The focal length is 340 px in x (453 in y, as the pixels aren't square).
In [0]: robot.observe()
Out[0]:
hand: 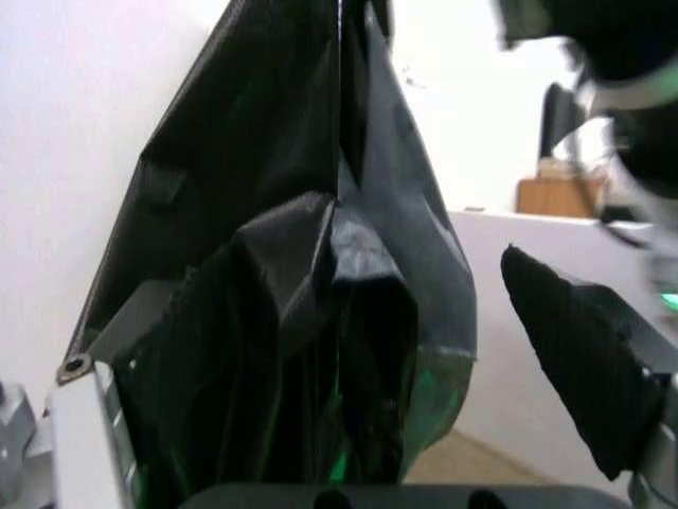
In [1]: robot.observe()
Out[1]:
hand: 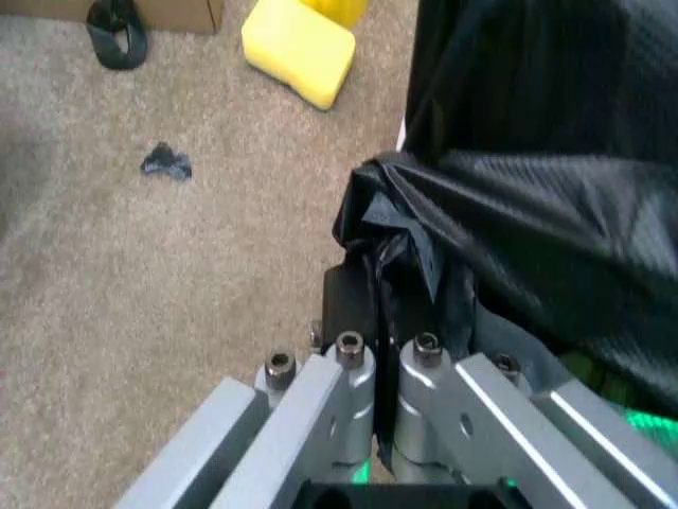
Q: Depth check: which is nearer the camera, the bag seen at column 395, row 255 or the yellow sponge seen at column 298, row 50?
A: the bag
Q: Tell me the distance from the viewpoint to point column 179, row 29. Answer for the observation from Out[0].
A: ~446 millimetres
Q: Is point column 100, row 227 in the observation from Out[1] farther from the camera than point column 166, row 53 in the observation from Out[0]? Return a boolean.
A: false
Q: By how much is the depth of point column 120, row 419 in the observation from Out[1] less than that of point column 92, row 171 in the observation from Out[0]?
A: 108 millimetres
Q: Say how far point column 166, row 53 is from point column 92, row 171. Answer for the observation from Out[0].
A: ~144 millimetres
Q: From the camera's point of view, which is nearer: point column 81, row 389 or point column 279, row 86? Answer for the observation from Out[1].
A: point column 81, row 389
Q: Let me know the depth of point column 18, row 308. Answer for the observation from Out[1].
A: ~291 millimetres
